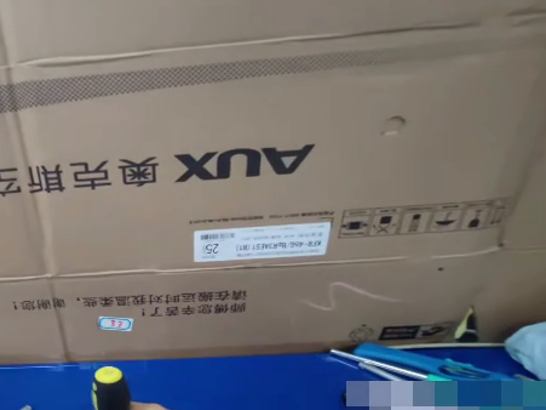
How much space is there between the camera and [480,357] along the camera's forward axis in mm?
608

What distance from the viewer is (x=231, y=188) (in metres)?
0.435

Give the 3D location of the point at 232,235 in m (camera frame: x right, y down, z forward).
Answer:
(-0.040, 0.040, 0.451)

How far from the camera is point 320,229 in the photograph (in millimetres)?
481

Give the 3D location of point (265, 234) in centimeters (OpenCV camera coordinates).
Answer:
(-0.7, 4.1, 46.1)

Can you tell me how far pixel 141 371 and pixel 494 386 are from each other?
1.320 ft

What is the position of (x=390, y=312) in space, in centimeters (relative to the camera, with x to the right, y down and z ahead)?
(14.3, 18.2, 56.3)

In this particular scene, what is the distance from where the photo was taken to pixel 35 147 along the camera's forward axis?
1.191 feet

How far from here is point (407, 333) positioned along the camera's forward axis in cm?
58.7

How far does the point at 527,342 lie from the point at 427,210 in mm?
260

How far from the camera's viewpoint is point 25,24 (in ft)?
1.136

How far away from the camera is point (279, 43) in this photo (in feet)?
1.389

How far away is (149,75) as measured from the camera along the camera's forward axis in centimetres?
38.7

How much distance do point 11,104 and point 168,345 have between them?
405 mm

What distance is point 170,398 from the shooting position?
0.498m
